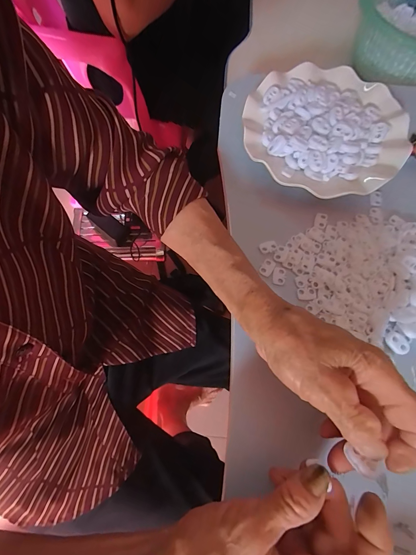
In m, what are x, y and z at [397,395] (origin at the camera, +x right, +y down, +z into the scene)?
(0.113, 0.071, 0.173)

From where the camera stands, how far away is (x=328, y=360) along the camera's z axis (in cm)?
17.3

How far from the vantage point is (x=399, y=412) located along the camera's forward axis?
17.7 cm

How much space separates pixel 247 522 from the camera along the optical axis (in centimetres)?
15.9

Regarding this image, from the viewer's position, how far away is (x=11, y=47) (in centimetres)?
16.7

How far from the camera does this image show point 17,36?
0.549 feet

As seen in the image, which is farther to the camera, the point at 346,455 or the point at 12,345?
the point at 12,345

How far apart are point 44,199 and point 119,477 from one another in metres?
0.348

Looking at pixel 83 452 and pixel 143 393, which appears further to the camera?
pixel 143 393

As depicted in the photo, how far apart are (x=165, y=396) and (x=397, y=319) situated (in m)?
0.672

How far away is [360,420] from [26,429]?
36.1cm

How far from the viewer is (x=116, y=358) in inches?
14.77

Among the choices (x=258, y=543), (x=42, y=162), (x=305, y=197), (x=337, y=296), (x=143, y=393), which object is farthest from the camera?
(x=143, y=393)

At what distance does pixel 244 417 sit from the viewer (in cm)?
24.9

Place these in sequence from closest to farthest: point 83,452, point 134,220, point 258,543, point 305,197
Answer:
point 258,543 → point 305,197 → point 83,452 → point 134,220

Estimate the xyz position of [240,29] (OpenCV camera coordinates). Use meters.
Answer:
(0.086, -0.700, 0.826)

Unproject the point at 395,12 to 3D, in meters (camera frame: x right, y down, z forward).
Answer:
(0.302, -0.430, 0.492)

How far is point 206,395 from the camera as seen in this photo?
32.68 inches

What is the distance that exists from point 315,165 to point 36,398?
378mm

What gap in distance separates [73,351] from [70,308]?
2.08 inches

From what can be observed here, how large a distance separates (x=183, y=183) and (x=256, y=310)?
0.509 feet

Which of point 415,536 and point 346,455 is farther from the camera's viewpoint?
point 415,536

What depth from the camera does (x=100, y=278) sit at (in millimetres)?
391
